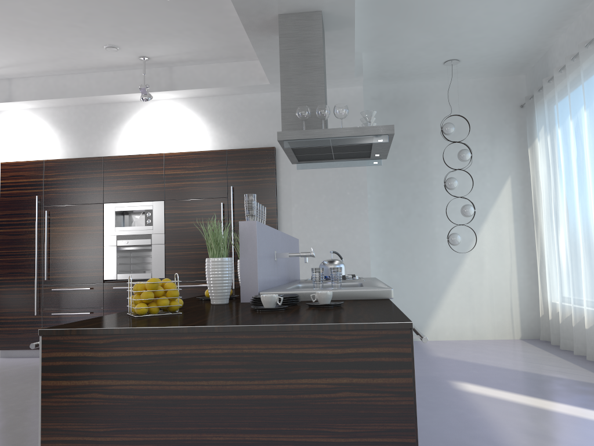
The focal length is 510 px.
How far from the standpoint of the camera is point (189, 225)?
6.33 meters

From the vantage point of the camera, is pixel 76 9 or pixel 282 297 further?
pixel 76 9

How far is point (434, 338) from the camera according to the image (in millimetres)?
6797

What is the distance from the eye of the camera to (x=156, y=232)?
637cm

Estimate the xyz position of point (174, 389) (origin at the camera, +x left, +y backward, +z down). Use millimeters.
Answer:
(408, -1721, 556)

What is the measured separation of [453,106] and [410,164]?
978mm

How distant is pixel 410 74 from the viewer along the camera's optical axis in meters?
6.78

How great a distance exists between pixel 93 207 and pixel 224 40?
2.67 m

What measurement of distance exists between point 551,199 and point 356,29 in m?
3.03

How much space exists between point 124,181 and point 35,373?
242 cm

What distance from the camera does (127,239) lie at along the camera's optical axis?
6404 millimetres

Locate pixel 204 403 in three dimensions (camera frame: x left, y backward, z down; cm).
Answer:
(31, -171, 60)

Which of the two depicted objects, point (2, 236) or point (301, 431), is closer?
point (301, 431)

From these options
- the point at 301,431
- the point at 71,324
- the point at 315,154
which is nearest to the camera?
the point at 301,431

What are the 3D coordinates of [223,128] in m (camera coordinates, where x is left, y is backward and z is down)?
(0.93, -6.44, -1.19)

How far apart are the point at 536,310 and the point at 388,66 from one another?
3681mm

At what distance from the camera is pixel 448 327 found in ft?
22.3

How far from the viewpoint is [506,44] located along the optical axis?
5.92 m

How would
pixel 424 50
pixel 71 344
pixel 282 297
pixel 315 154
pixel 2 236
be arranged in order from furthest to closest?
pixel 2 236 > pixel 424 50 > pixel 315 154 > pixel 282 297 > pixel 71 344

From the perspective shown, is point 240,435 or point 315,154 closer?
point 240,435

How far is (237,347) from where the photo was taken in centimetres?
171

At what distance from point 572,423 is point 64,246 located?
18.9 feet

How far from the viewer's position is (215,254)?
2.74 metres
